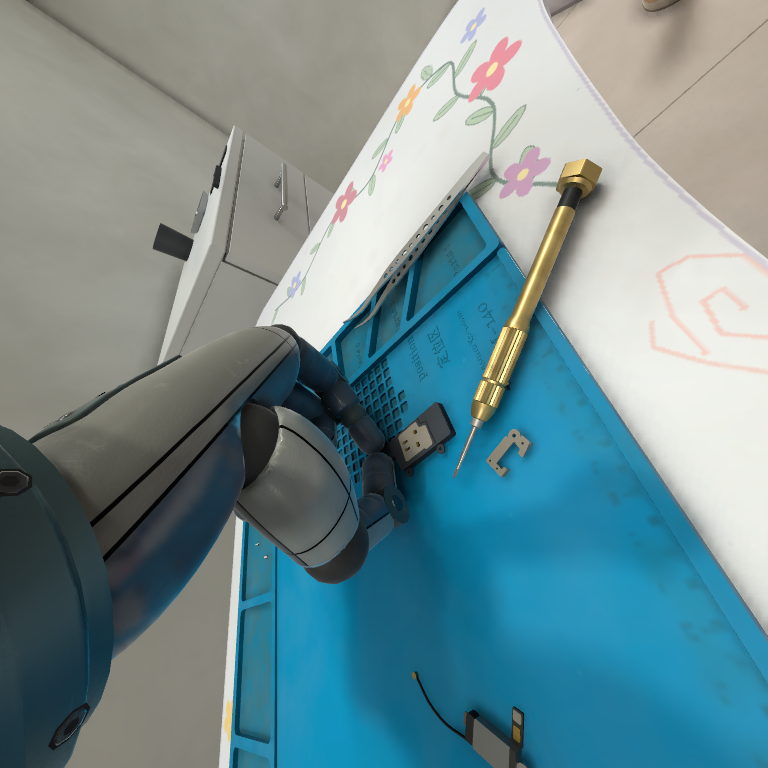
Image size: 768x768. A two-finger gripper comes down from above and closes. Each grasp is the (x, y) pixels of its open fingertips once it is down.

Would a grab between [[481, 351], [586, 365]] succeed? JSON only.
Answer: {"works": false, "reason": "blocked"}

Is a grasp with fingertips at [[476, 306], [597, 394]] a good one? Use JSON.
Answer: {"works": true}

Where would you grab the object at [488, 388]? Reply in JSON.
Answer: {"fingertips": [[502, 314], [574, 348]]}

